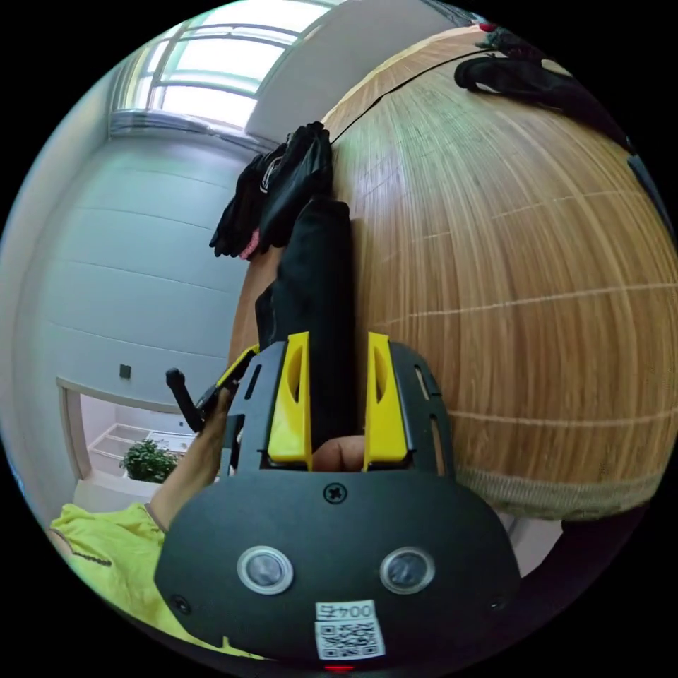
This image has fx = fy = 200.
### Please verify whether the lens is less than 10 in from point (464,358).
yes

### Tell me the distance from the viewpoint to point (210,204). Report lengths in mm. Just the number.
1380

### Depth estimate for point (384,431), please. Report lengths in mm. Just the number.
68

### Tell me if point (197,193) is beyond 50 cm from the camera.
yes

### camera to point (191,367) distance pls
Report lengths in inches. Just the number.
53.1

